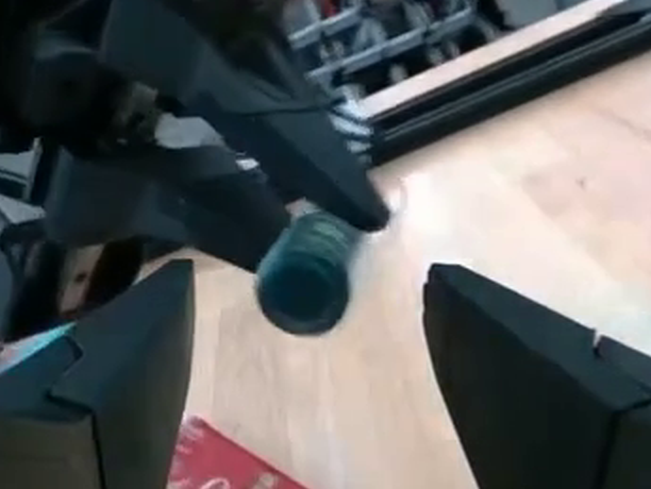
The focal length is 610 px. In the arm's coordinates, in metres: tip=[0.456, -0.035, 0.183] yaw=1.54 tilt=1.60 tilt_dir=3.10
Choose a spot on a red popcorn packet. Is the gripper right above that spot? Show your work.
Red popcorn packet: at (227, 484)
Spot straight below the gripper: (315, 303)
Error right in the image ≈ -0.094 m
Error up in the image ≈ 0.134 m (as if seen from straight overhead; perspective puts the point's pixel below the landing spot)
Image right, in the arm's axes = (cos(yaw), sin(yaw)) = (cos(1.54), sin(1.54)) = (0.031, 1.000)
Image up, in the arm's axes = (-sin(yaw), cos(yaw)) = (-1.000, 0.031)
Move = error right × image right + error up × image up = -0.094 × (0.031, 1.000) + 0.134 × (-1.000, 0.031) = (-0.137, -0.090) m
Target = tip + move = (0.456, -0.035) + (-0.137, -0.090) = (0.319, -0.125) m
Length of the move = √((-0.137)² + (-0.090)²) = 0.164 m
Lined up (within 0.02 m)? 0.164 ≥ 0.02, so no
